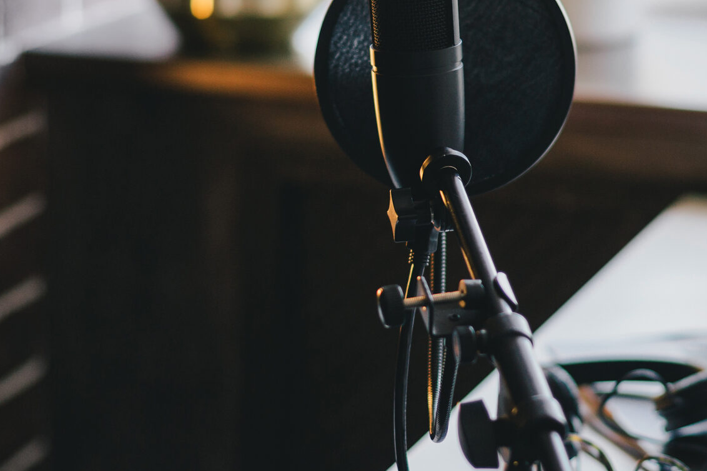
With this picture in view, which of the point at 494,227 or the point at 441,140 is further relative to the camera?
the point at 494,227

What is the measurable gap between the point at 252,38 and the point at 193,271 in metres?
0.31

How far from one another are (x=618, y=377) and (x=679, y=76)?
696mm

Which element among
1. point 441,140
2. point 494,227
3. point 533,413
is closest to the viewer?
point 533,413

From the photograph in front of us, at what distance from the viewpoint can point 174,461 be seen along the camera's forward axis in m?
2.00

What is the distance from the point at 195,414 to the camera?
1984 millimetres

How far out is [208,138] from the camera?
1883 millimetres

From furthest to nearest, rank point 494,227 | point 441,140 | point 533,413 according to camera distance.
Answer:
1. point 494,227
2. point 441,140
3. point 533,413

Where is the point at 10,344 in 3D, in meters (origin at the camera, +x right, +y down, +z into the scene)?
(-0.43, 0.14, 1.93)

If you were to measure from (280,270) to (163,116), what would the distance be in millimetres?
251

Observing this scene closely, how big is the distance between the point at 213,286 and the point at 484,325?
135cm

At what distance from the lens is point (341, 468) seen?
2.00m

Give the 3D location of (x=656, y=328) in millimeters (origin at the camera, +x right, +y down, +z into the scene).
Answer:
(274, 84, 1346)

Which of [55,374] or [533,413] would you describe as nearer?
[533,413]

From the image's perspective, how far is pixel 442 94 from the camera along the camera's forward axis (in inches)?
26.1

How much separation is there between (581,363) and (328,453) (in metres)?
0.85

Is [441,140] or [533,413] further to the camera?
[441,140]

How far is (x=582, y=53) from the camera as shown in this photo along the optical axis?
1.94 metres

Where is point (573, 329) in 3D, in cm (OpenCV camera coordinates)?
(20, 8, 133)

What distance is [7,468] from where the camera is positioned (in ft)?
6.43

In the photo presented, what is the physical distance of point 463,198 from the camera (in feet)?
2.11

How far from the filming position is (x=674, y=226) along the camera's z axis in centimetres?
161

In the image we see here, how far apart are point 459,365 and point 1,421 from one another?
138 centimetres
